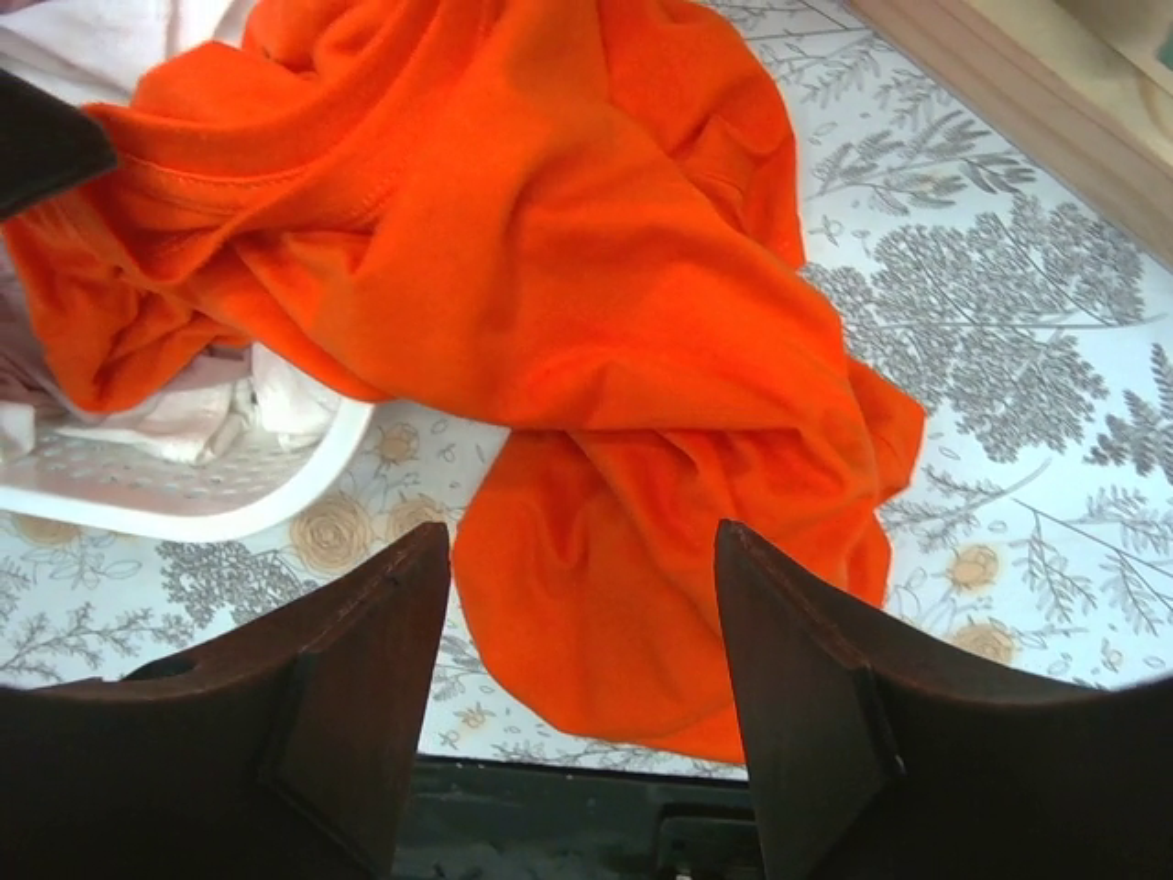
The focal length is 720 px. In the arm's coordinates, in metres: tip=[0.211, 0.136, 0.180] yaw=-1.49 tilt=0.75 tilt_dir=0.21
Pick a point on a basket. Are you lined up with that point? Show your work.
Basket: at (76, 481)
Spot straight below the gripper: (615, 471)
Offset right in the picture ≈ -0.202 m
Offset up in the picture ≈ -0.010 m
Picture right, in the arm's axes = (cos(yaw), sin(yaw)) = (cos(-1.49), sin(-1.49)) = (0.081, -0.997)
Picture up, in the arm's axes = (-sin(yaw), cos(yaw)) = (0.997, 0.081)
Move = offset right × picture right + offset up × picture up = -0.202 × (0.081, -0.997) + (-0.010) × (0.997, 0.081) = (-0.026, 0.201) m
Target = tip + move = (0.211, 0.136) + (-0.026, 0.201) = (0.185, 0.337) m
Distance to move = √((-0.026)² + 0.201²) = 0.203 m
Lined up (within 0.02 m)? 0.203 ≥ 0.02, so no
